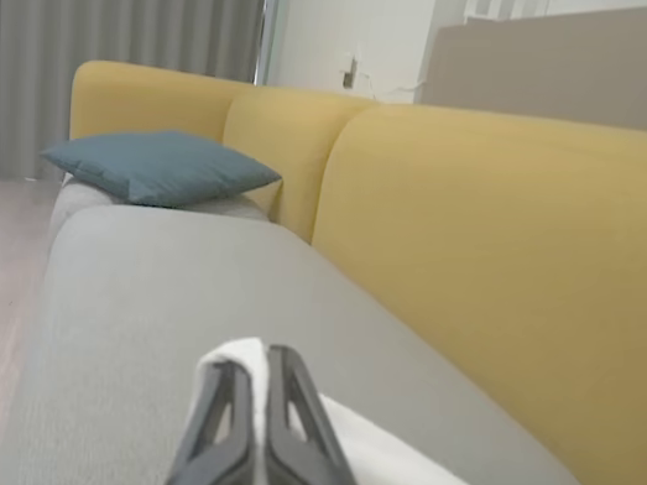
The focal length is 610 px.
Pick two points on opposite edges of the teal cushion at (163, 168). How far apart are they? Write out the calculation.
Actual size ~ 55.5 cm
Edge pixels: (61, 168), (270, 168)
Size in the image = 270 - 61 = 209 px
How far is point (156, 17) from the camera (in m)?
3.202
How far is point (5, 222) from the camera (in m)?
2.415
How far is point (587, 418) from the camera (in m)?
0.647
